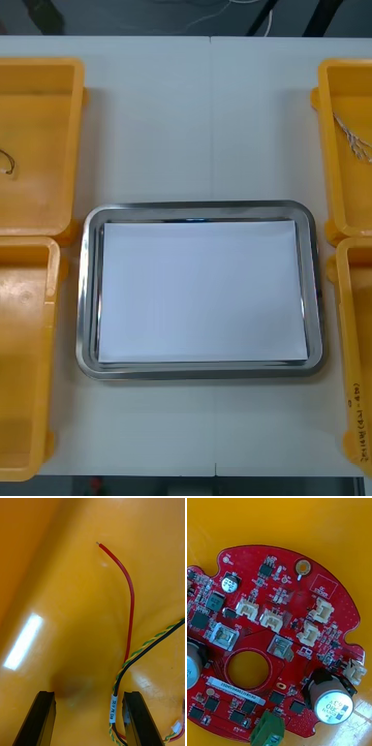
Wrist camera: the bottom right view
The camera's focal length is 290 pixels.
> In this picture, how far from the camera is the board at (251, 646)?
The board at (251, 646) sits about 12.3 centimetres away.
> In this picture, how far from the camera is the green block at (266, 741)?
The green block at (266, 741) sits about 12.0 centimetres away.
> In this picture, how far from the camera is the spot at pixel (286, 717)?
The spot at pixel (286, 717) sits about 13.4 centimetres away.
